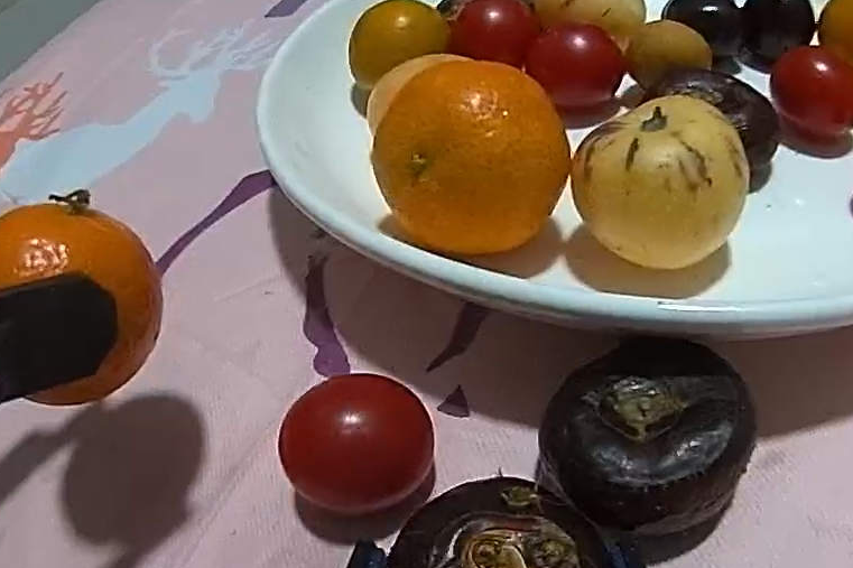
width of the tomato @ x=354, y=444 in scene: 3.1 cm
